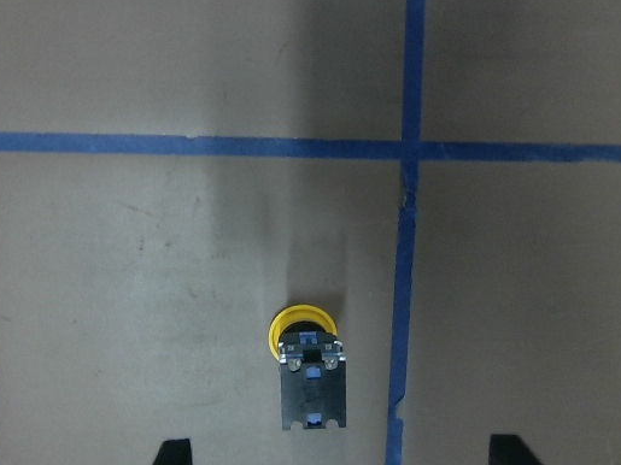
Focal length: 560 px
What's the depth of point (367,408) in this frame? Answer: About 33.2 cm.
Work out how far point (393,65) is from point (367,408). Answer: Best guess: 19.7 cm.
Range to point (446,102)? Answer: 30.4 cm from the camera.
Work out how much farther point (499,386) lies from the camera than point (9,141) does. Answer: Just about 4.7 cm.
At what distance from the camera does point (393,65) appear? Answer: The camera is 29.9 cm from point (393,65).
Please report the distance between the lens and point (431,33). Answer: Close to 29.7 cm.
